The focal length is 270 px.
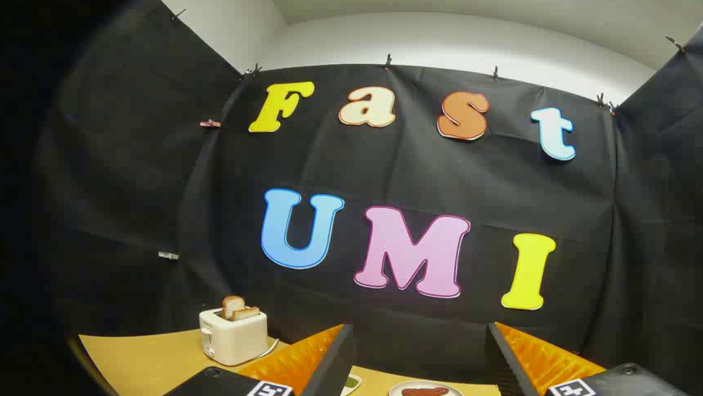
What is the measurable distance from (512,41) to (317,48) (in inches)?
46.11

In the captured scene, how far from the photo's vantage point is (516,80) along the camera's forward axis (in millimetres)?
950

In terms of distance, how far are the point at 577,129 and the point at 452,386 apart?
121.7 centimetres

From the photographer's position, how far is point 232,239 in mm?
1030

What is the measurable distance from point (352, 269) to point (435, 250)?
0.277 metres

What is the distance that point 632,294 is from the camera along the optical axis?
0.460 meters

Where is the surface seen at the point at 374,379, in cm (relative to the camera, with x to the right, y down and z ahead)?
(2.1, 59.8, 61.3)

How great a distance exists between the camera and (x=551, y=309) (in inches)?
24.35

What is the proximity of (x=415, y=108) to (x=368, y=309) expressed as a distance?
86.6cm

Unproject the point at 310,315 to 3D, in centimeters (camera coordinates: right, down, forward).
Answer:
(-16.6, 45.0, 83.9)

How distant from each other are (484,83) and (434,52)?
0.411 meters

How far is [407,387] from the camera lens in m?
0.553

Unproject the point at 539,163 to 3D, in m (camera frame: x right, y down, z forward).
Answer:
(0.664, -0.162, 0.796)

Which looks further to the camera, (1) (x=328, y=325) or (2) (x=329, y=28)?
(2) (x=329, y=28)

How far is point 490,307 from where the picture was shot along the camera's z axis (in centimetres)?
68.7

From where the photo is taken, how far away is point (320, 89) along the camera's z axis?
1.181 m

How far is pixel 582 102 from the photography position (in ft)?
2.701

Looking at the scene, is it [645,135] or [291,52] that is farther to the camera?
[291,52]

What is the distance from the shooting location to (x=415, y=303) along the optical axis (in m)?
0.758

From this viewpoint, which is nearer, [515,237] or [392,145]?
[515,237]

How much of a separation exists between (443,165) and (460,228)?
26.3 centimetres
